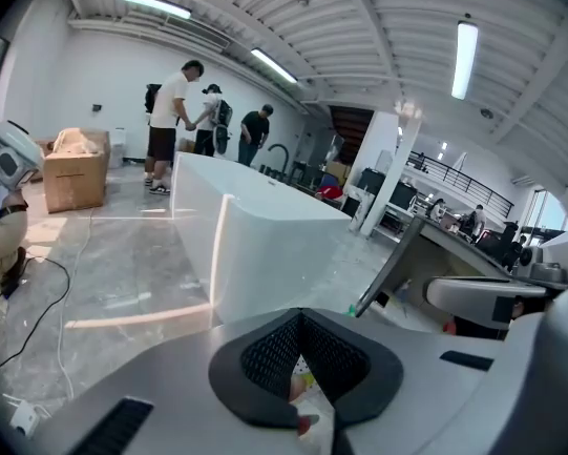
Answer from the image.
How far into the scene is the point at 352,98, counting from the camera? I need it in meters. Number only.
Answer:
2.878
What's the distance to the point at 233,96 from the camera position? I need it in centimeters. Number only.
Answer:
327.2
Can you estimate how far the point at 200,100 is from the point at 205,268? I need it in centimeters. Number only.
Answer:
407.1
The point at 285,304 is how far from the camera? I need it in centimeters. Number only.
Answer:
89.2
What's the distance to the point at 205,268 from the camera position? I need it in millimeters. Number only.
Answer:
735
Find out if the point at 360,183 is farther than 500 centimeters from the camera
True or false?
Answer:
False.
